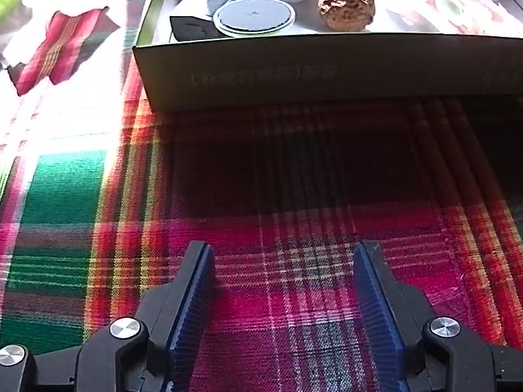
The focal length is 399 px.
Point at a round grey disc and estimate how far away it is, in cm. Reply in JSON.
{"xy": [255, 17], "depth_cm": 17.2}
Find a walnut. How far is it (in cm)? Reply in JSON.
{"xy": [347, 7], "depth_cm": 19.0}
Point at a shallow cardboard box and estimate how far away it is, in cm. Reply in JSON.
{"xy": [367, 77], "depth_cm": 16.3}
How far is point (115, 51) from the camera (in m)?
0.203
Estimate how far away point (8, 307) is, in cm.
11.3
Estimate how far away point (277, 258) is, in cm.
12.9
